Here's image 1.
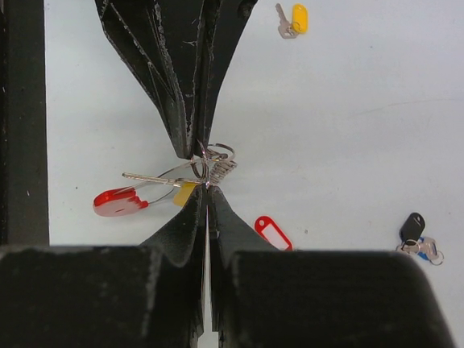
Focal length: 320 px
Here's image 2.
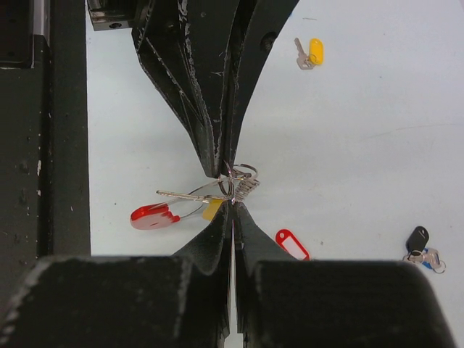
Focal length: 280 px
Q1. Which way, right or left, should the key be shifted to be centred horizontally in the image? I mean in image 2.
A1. Left

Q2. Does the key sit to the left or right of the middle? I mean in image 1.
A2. Right

